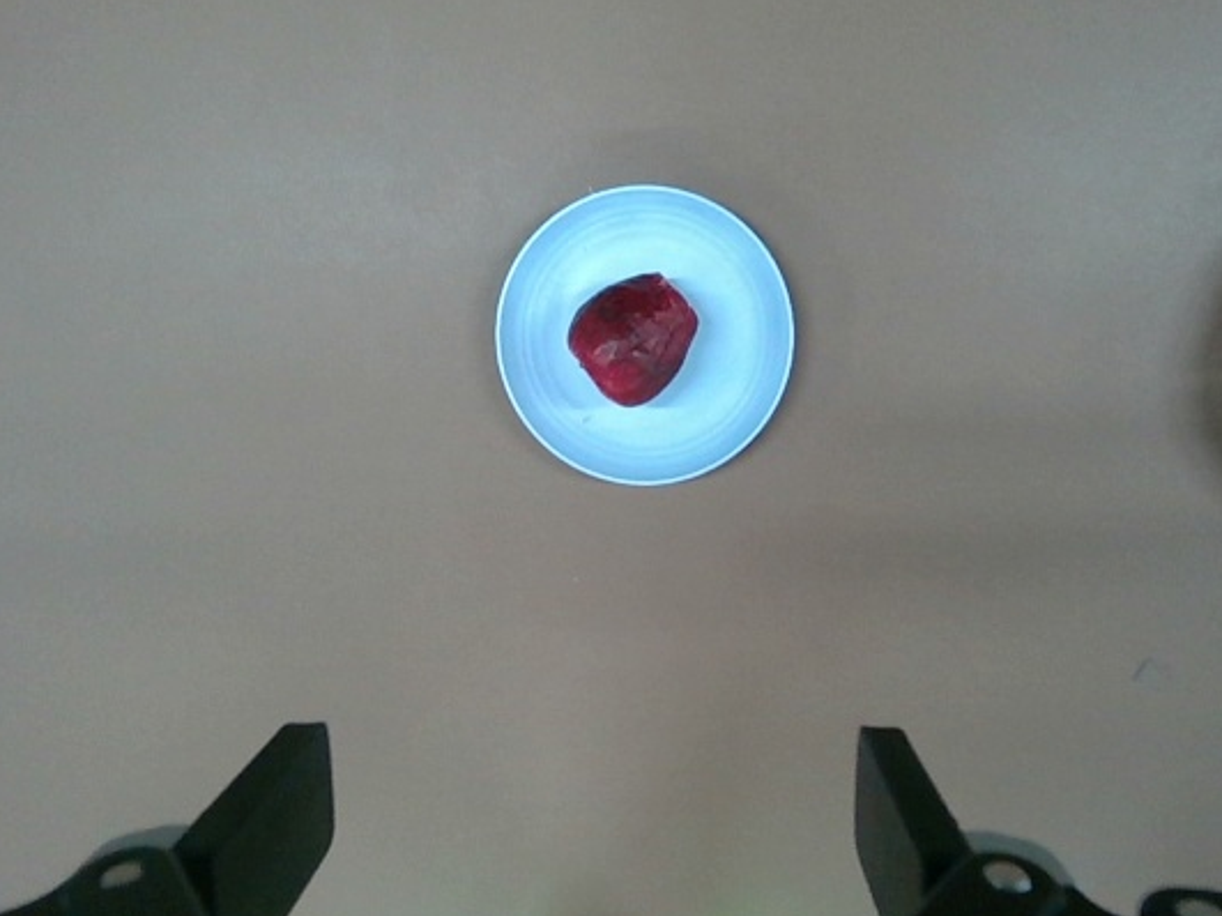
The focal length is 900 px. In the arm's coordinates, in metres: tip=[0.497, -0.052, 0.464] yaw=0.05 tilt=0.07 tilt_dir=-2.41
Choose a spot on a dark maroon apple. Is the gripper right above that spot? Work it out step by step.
Dark maroon apple: pixel (634, 327)
Spot straight below the gripper: (669, 446)
Gap right in the image ≈ -0.018 m
Gap up in the image ≈ 0.082 m
Image right, in the arm's axes = (cos(yaw), sin(yaw)) = (cos(0.05), sin(0.05)) = (0.999, 0.050)
Image up, in the arm's axes = (-sin(yaw), cos(yaw)) = (-0.050, 0.999)
Move = gap right × image right + gap up × image up = -0.018 × (0.999, 0.050) + 0.082 × (-0.050, 0.999) = (-0.022, 0.081) m
Goal = tip + move = (0.497, -0.052) + (-0.022, 0.081) = (0.475, 0.029) m
Length of the move = √((-0.022)² + 0.081²) = 0.084 m
Lined up (within 0.02 m)? 0.084 ≥ 0.02, so no
